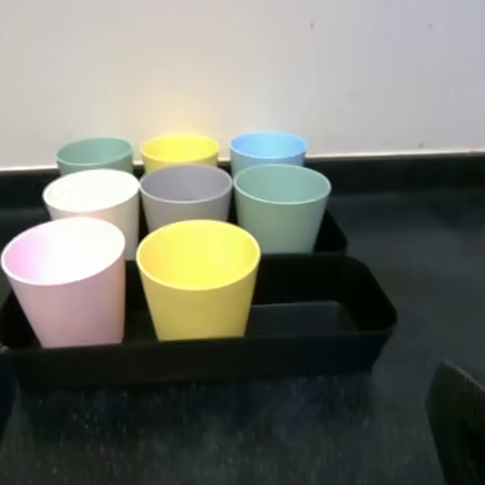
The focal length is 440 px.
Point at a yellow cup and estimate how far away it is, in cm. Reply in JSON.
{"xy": [197, 255], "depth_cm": 30.3}
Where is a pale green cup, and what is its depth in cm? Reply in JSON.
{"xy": [280, 190], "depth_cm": 37.2}
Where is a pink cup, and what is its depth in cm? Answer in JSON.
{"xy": [62, 257], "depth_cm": 30.8}
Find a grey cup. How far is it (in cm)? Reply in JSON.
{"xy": [185, 189], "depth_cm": 39.0}
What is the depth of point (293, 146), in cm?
42.4
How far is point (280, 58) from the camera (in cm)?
43.5
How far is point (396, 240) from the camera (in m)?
0.425
